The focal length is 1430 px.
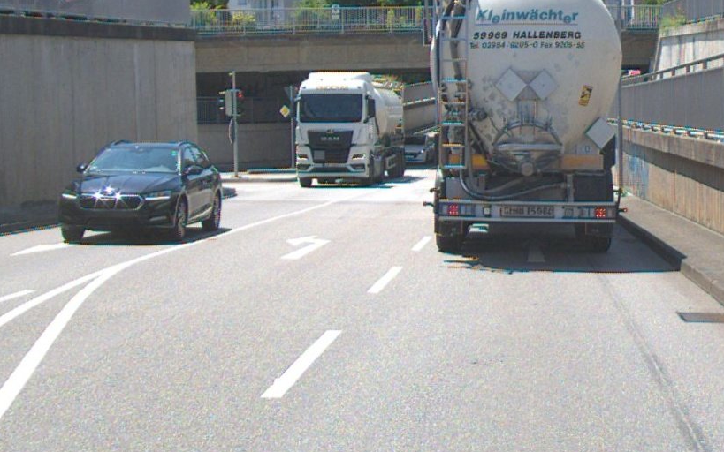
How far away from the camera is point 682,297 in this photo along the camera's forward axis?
14.3 metres

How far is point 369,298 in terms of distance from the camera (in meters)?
14.2

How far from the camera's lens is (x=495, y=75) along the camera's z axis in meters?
17.7

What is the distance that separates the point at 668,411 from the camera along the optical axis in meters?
8.11

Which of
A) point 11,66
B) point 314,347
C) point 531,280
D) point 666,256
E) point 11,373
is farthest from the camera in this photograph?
point 11,66

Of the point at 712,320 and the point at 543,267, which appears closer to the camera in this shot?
the point at 712,320

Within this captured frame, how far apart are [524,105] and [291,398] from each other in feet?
31.1

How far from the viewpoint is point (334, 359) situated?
10323 millimetres

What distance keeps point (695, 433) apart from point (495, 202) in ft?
33.4

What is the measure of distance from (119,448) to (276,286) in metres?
8.08

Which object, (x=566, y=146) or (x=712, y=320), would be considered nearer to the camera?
(x=712, y=320)

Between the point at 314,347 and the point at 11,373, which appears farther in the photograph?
the point at 314,347

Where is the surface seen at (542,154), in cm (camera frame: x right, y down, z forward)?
(226, -86, 1784)

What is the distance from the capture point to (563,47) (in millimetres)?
17633

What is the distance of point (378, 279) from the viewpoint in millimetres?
16265

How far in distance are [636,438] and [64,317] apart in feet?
21.7

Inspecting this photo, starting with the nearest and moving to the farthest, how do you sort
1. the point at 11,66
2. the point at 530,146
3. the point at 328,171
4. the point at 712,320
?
the point at 712,320
the point at 530,146
the point at 11,66
the point at 328,171

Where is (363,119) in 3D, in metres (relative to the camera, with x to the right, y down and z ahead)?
(0.08, -3.53, 49.98)

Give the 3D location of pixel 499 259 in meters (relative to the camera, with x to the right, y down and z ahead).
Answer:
(1.83, 0.43, 18.99)

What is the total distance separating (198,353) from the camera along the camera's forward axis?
417 inches

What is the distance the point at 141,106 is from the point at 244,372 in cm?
2783

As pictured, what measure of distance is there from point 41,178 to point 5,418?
21756 mm

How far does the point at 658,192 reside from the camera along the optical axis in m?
31.4
